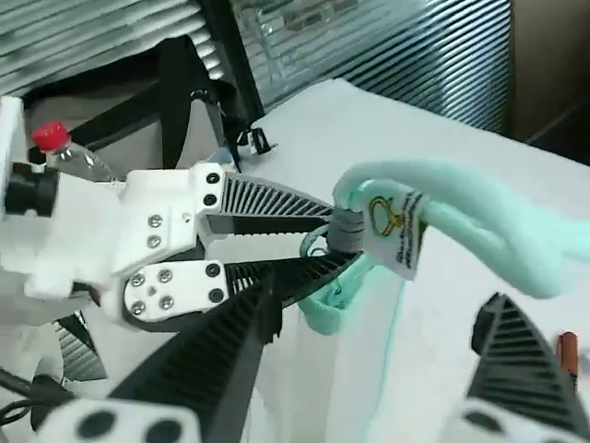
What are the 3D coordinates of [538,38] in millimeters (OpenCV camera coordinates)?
(614, -480, 1089)

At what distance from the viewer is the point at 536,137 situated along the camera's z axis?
125.7 cm

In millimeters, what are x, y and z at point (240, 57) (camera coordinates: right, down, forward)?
(-111, -286, 726)

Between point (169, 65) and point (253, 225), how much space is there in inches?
15.60

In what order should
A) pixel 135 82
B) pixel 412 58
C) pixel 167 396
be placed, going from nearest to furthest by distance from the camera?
1. pixel 167 396
2. pixel 135 82
3. pixel 412 58

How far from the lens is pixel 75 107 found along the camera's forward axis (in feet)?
1.881

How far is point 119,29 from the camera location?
24.51 inches

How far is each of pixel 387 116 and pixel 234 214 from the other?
1.826 feet

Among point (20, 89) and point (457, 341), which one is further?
point (20, 89)

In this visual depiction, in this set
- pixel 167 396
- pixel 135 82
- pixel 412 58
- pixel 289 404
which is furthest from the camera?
pixel 412 58

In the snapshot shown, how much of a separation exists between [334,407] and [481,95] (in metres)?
1.037

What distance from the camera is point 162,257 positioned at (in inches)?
6.49

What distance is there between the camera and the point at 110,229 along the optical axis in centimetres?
16.3

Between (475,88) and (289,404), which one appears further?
(475,88)

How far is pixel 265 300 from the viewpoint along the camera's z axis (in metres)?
0.123

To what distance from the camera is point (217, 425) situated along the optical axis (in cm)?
8.0

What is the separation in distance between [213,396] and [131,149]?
477 millimetres

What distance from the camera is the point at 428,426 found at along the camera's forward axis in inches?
13.79

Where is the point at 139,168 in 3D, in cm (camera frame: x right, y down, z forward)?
(-20.6, -6.7, 52.3)

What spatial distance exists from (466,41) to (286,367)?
0.955 meters

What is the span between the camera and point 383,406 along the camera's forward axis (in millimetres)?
369

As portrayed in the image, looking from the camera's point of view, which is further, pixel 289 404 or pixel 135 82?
pixel 135 82
